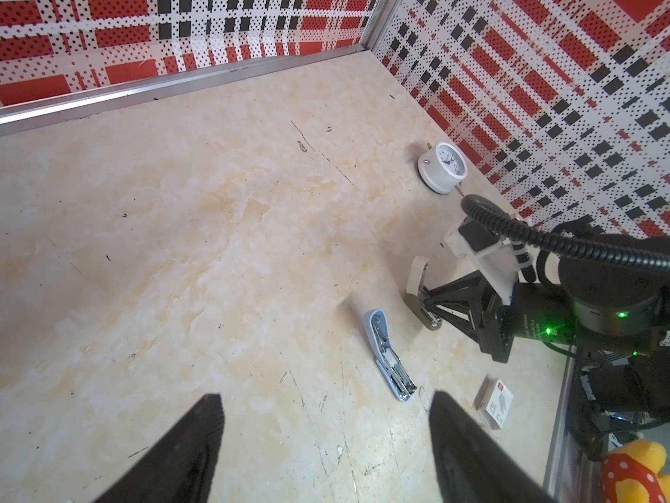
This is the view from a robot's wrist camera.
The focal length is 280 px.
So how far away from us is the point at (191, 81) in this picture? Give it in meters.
0.427 meters
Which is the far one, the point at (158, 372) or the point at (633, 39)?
the point at (633, 39)
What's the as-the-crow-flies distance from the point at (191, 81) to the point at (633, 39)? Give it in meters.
0.731 meters
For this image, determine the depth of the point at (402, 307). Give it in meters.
0.409 meters
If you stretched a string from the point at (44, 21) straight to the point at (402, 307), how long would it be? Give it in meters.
0.525 meters
